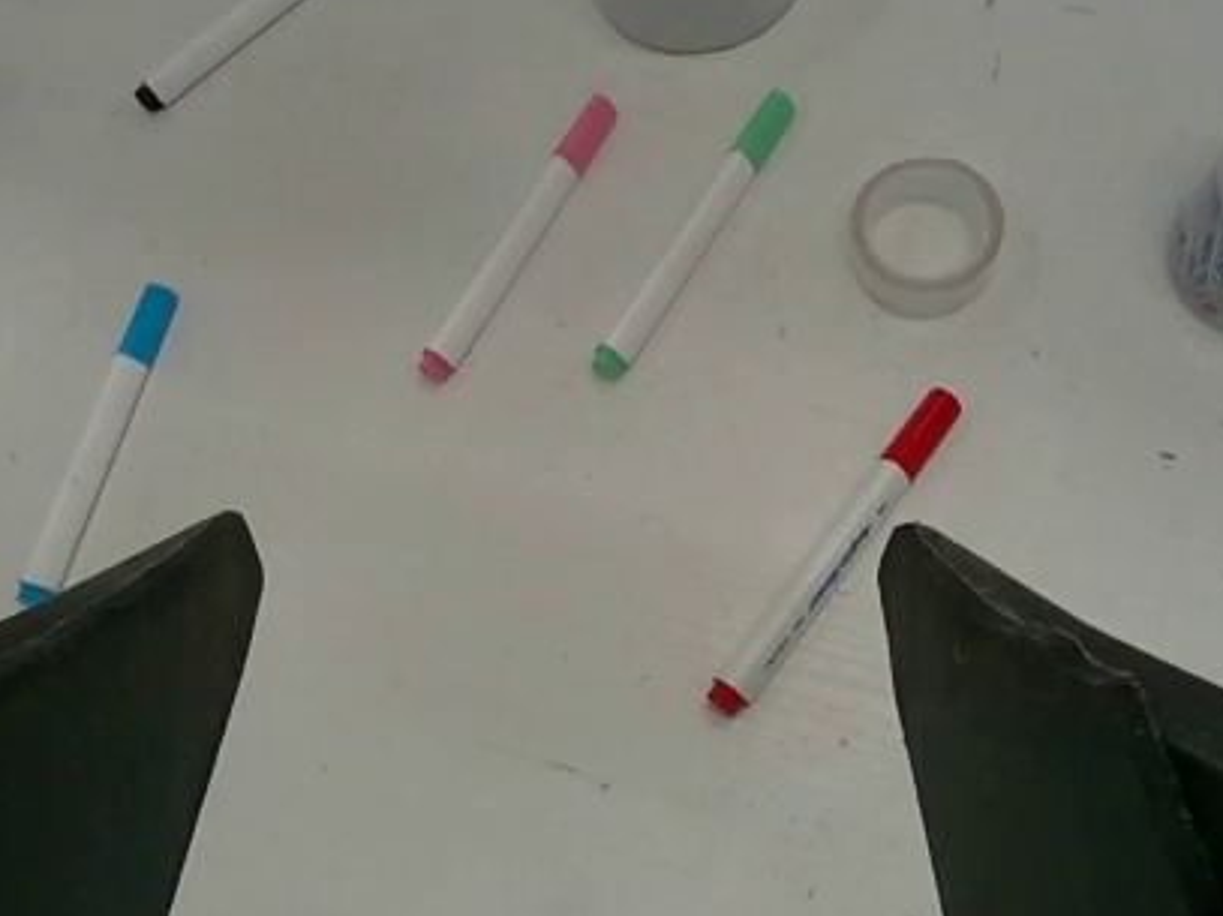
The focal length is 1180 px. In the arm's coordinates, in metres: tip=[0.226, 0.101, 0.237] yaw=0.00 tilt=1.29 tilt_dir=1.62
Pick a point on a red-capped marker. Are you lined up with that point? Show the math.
Red-capped marker: at (833, 557)
Going straight down, the gripper lands at: (718, 759)
Offset right in the picture ≈ 0.037 m
Offset up in the picture ≈ 0.058 m
Picture right, in the arm's axes = (cos(yaw), sin(yaw)) = (cos(0.00), sin(0.00)) = (1.000, 0.000)
Picture up, in the arm's axes = (-sin(yaw), cos(yaw)) = (0.000, 1.000)
Move = offset right × picture right + offset up × picture up = 0.037 × (1.000, 0.000) + 0.058 × (0.000, 1.000) = (0.037, 0.058) m
New position = tip + move = (0.226, 0.101) + (0.037, 0.058) = (0.263, 0.159) m
Length of the move = √(0.037² + 0.058²) = 0.069 m
Lined up (within 0.02 m)? 0.069 ≥ 0.02, so no
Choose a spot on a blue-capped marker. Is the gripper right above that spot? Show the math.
Blue-capped marker: at (130, 361)
Going straight down, the gripper lands at: (718, 759)
Offset right in the picture ≈ -0.211 m
Offset up in the picture ≈ 0.142 m
Picture right, in the arm's axes = (cos(yaw), sin(yaw)) = (cos(0.00), sin(0.00)) = (1.000, 0.000)
Picture up, in the arm's axes = (-sin(yaw), cos(yaw)) = (0.000, 1.000)
Move = offset right × picture right + offset up × picture up = -0.211 × (1.000, 0.000) + 0.142 × (0.000, 1.000) = (-0.211, 0.142) m
New position = tip + move = (0.226, 0.101) + (-0.211, 0.142) = (0.015, 0.243) m
Length of the move = √((-0.211)² + 0.142²) = 0.254 m
Lined up (within 0.02 m)? 0.254 ≥ 0.02, so no
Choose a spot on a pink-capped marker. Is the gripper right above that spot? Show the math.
Pink-capped marker: at (593, 127)
Going straight down, the gripper lands at: (718, 759)
Offset right in the picture ≈ -0.039 m
Offset up in the picture ≈ 0.223 m
Picture right, in the arm's axes = (cos(yaw), sin(yaw)) = (cos(0.00), sin(0.00)) = (1.000, 0.000)
Picture up, in the arm's axes = (-sin(yaw), cos(yaw)) = (0.000, 1.000)
Move = offset right × picture right + offset up × picture up = -0.039 × (1.000, 0.000) + 0.223 × (0.000, 1.000) = (-0.039, 0.223) m
New position = tip + move = (0.226, 0.101) + (-0.039, 0.223) = (0.187, 0.324) m
Length of the move = √((-0.039)² + 0.223²) = 0.226 m
Lined up (within 0.02 m)? 0.226 ≥ 0.02, so no
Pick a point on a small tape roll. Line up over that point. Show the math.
Small tape roll: at (954, 187)
Going straight down, the gripper lands at: (718, 759)
Offset right in the picture ≈ 0.086 m
Offset up in the picture ≈ 0.183 m
Picture right, in the arm's axes = (cos(yaw), sin(yaw)) = (cos(0.00), sin(0.00)) = (1.000, 0.000)
Picture up, in the arm's axes = (-sin(yaw), cos(yaw)) = (0.000, 1.000)
Move = offset right × picture right + offset up × picture up = 0.086 × (1.000, 0.000) + 0.183 × (0.000, 1.000) = (0.086, 0.183) m
New position = tip + move = (0.226, 0.101) + (0.086, 0.183) = (0.312, 0.284) m
Length of the move = √(0.086² + 0.183²) = 0.202 m
Lined up already (within 0.02 m)? 0.202 ≥ 0.02, so no
